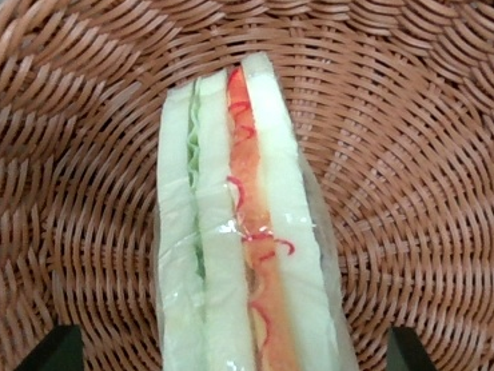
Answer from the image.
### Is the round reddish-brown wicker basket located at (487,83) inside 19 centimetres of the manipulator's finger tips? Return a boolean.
True

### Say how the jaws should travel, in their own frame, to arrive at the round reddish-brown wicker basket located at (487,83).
Right: 10.0 centimetres; up: 7.9 centimetres; forward: 6.4 centimetres

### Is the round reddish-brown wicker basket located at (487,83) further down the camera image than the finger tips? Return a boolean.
False

